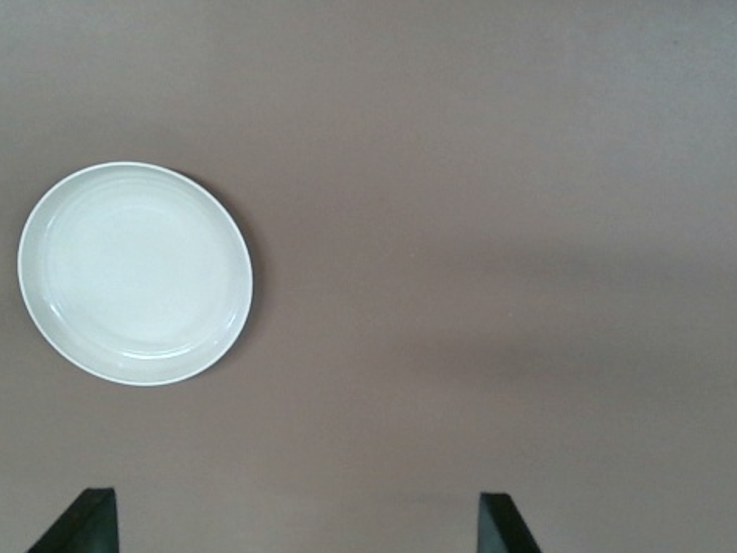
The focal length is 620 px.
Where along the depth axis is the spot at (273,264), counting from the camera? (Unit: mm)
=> 544 millimeters.
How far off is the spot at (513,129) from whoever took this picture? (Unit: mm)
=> 524 millimeters.
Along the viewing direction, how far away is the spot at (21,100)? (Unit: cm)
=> 49 centimeters.
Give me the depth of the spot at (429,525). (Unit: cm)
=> 63 centimeters.
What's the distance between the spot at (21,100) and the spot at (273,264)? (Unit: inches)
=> 10 inches.
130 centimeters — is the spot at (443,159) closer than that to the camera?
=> Yes.
